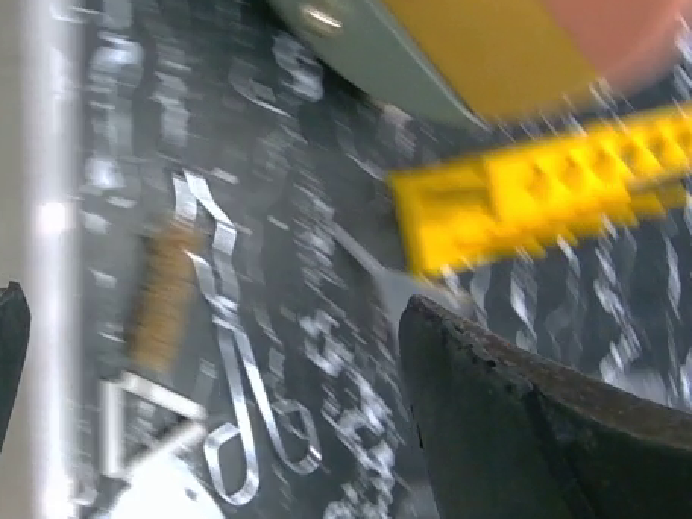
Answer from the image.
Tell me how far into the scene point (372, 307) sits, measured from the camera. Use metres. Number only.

0.484

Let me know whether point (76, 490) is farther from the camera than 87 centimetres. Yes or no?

no

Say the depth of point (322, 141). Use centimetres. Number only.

46.2

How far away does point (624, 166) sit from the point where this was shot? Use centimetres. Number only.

49.2

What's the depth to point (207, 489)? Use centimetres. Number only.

40.9

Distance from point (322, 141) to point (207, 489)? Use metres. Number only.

0.243

